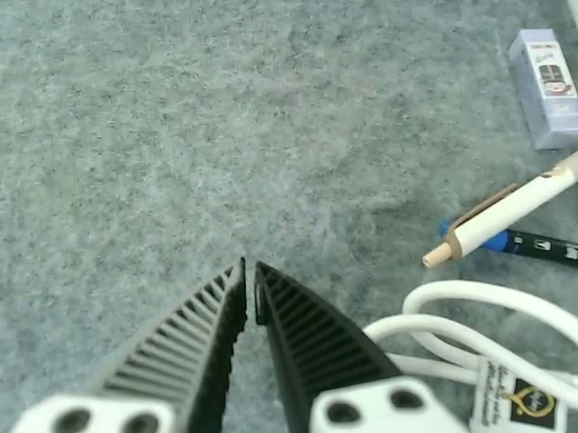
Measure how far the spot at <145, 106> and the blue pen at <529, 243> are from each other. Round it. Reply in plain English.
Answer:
Straight line: 0.19 metres.
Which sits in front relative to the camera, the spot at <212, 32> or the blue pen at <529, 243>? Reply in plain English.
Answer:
It's the blue pen at <529, 243>.
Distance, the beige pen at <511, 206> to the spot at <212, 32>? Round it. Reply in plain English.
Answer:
Close to 0.18 metres.
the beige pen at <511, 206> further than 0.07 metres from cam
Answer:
Yes.
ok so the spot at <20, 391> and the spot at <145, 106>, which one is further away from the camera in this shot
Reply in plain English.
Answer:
The spot at <145, 106>, by depth.
